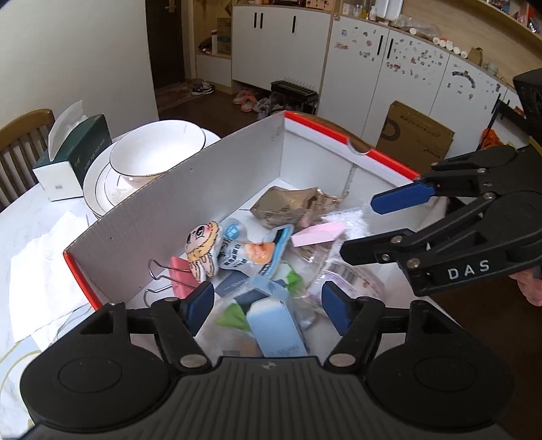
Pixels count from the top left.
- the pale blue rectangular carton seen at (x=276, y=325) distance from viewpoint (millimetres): 169
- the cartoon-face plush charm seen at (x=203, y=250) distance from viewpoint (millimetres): 230
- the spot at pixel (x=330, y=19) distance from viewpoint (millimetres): 1282
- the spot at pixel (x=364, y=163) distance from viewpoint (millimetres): 258
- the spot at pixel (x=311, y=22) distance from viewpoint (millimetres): 1381
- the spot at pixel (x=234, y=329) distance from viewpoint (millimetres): 181
